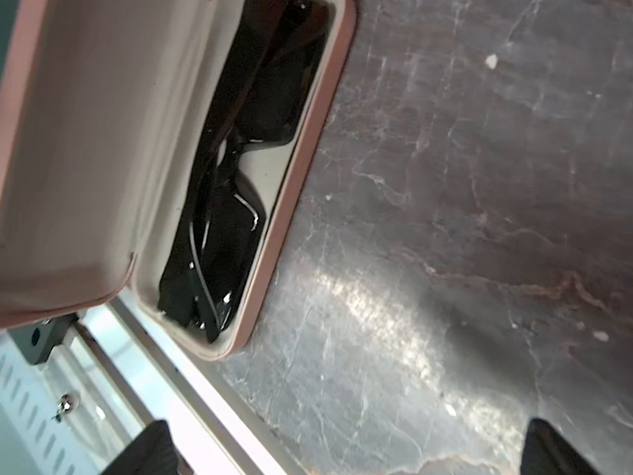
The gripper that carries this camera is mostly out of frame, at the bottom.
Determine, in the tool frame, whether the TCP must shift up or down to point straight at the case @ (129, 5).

Up

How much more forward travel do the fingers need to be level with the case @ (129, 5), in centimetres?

12.6 cm

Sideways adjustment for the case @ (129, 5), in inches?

Left: 3.5 in

